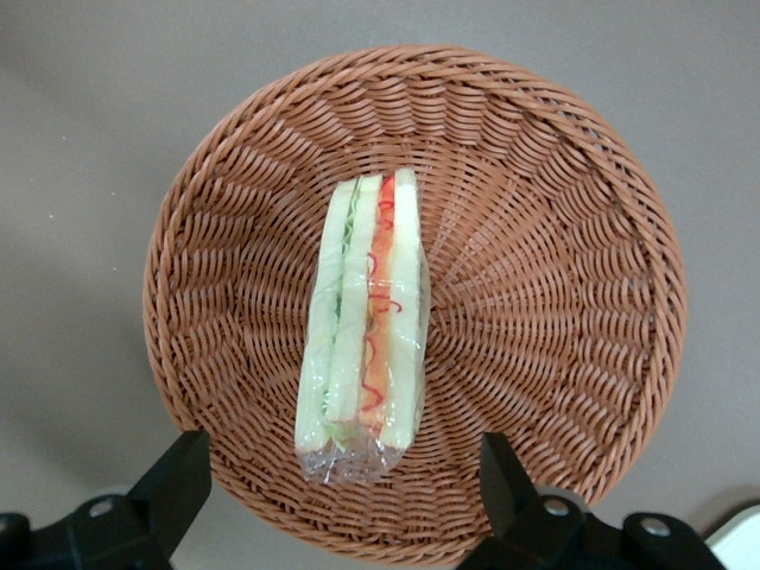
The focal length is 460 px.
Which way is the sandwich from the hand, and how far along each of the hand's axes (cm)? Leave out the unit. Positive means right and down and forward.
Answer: 0.5, -3.0, 4.3
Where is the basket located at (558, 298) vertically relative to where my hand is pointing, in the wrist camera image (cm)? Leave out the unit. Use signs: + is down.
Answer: -2.8
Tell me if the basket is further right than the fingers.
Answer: yes
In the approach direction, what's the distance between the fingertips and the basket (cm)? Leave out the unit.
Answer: 12.1
